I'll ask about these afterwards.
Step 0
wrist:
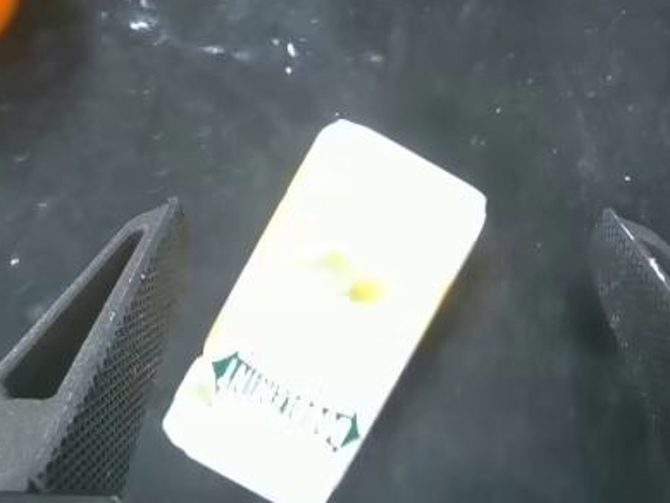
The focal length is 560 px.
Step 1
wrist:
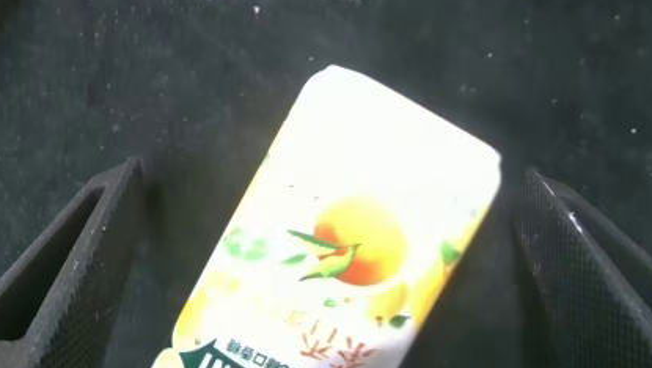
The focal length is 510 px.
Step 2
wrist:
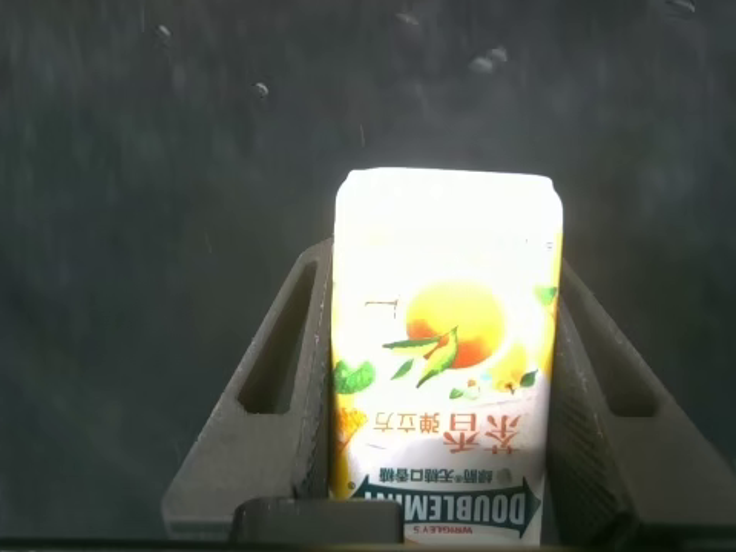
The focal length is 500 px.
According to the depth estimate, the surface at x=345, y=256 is 0.09 m from the camera.
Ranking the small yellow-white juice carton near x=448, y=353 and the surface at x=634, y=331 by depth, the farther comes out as the surface at x=634, y=331.
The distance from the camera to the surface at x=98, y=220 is 0.19 m.
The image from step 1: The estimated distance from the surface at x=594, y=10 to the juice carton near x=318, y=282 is 0.10 m.
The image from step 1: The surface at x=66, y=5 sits 0.12 m from the camera.
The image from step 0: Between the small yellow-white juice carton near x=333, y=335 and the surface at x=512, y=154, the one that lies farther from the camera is the surface at x=512, y=154.
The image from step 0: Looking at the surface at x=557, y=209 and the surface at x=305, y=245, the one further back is the surface at x=557, y=209.
